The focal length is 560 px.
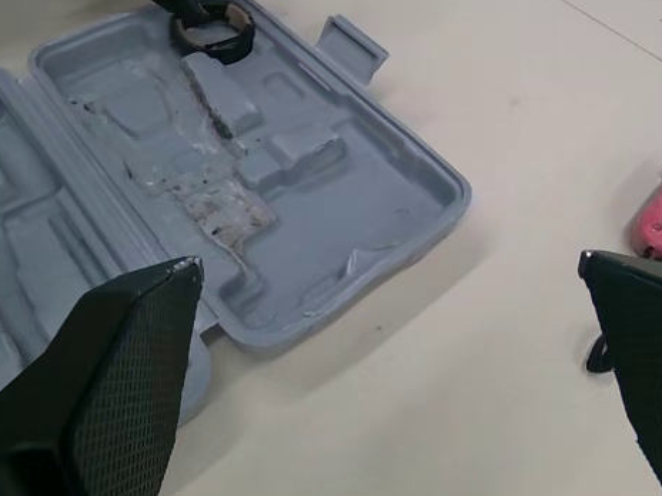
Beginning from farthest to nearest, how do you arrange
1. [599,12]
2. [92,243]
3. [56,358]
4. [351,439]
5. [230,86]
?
[599,12], [230,86], [92,243], [351,439], [56,358]

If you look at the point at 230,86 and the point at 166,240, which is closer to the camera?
the point at 166,240

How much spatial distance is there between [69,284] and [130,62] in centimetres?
14.0

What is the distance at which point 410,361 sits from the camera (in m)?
0.215

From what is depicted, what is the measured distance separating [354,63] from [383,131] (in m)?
0.039

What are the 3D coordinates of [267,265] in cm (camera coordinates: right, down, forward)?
(-2.5, 0.7, 22.6)

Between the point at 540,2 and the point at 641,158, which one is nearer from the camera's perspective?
the point at 641,158

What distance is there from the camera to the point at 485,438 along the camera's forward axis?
0.661ft

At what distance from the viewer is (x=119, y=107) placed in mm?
274

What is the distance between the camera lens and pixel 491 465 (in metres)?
0.197

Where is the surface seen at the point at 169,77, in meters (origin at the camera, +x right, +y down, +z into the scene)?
(-0.083, -0.088, 0.286)

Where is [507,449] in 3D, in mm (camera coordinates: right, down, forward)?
(62, 71, 200)

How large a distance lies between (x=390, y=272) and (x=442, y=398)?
0.056 metres

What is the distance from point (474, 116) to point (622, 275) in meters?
0.224

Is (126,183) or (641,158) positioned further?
(641,158)

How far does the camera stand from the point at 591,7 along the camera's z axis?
0.367m

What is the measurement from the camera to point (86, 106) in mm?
274

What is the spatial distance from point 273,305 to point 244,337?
21 mm

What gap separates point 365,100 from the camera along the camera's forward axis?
268mm

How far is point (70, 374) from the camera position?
0.066m

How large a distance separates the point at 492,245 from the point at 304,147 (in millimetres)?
95

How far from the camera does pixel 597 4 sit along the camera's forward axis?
0.369m

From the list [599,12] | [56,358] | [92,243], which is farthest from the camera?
[599,12]
